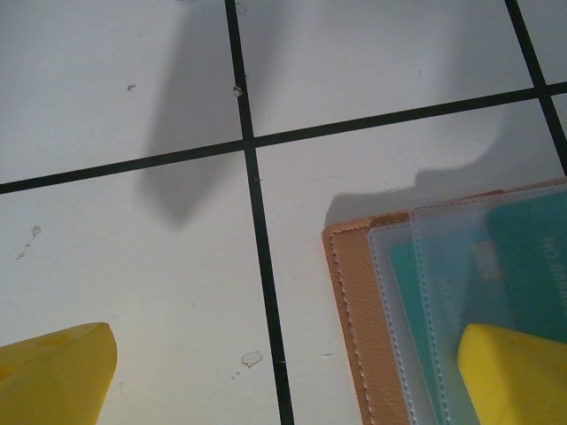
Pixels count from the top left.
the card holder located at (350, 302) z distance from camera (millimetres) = 104
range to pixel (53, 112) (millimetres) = 133
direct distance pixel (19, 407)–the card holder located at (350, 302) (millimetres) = 80
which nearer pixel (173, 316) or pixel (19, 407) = pixel (19, 407)
